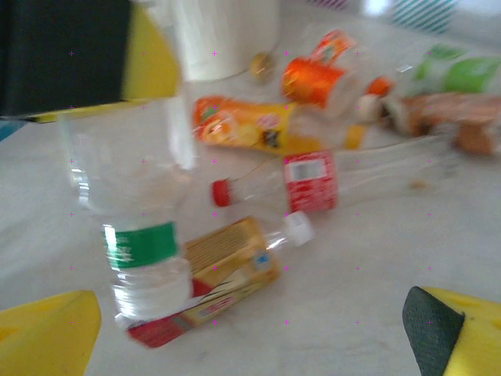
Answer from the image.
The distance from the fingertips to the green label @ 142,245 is 8.0 centimetres.
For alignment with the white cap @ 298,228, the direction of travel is right.
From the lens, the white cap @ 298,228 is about 28.5 centimetres away.
